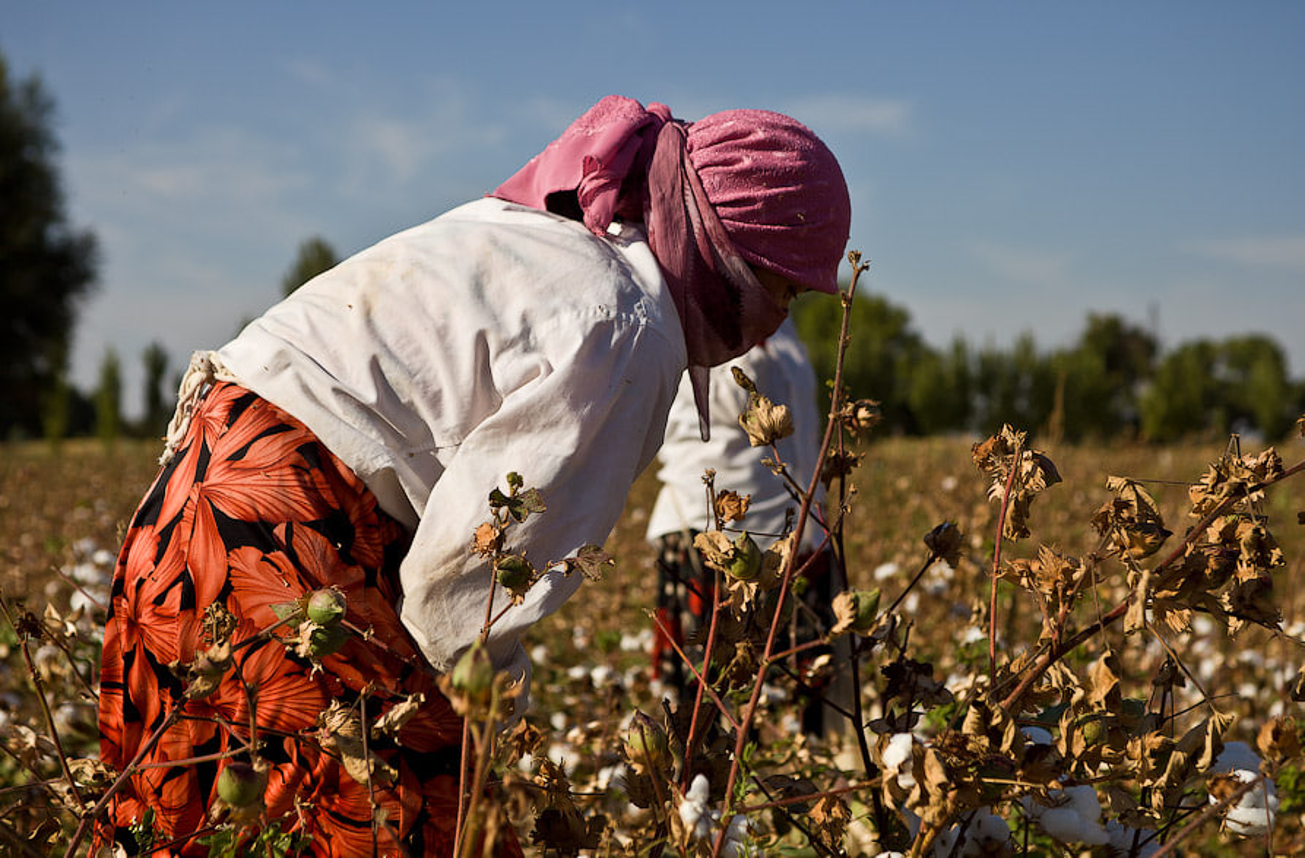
**Question:** From the camera, how far is the point at (452, 550)?
**Answer:** Approximately 2.01 m

**Question:** From the camera, how far is the point at (395, 532)?
**Answer:** Approximately 2.19 m

**Question:** From the camera, how far is the white long-sleeved jacket @ (481, 392)?
**Answer:** Approximately 2.14 m

